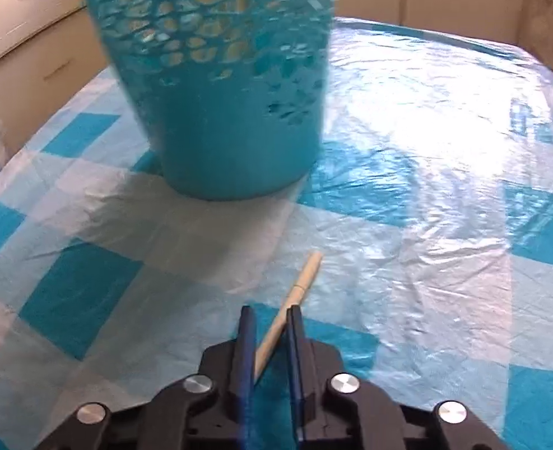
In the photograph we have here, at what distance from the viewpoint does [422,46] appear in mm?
291

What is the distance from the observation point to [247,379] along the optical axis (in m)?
0.081

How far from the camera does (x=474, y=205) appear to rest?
160 mm

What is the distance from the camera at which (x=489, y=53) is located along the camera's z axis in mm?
281

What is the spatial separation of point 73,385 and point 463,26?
1.127 metres

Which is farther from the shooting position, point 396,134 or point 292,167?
point 396,134

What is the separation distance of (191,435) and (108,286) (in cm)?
10.6

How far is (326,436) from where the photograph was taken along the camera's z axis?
6.4 cm

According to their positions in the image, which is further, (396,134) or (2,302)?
(396,134)

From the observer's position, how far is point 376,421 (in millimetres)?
62

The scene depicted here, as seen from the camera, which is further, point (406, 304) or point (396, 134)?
point (396, 134)

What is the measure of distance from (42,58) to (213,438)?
131.9cm

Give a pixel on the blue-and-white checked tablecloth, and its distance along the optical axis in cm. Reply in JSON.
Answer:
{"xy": [468, 206], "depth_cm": 16.0}

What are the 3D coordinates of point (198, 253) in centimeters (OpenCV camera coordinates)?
(-3.6, 1.3, 15.7)

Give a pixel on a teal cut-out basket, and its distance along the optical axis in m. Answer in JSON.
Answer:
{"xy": [215, 44], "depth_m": 0.108}

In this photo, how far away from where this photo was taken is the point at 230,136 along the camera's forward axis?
0.471ft

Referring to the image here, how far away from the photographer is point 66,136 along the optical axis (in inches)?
9.60

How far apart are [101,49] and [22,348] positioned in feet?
4.646

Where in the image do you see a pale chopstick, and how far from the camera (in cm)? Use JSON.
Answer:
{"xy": [300, 285], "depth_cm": 13.9}

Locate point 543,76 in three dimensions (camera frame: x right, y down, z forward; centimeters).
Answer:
(27.8, -15.7, 25.3)
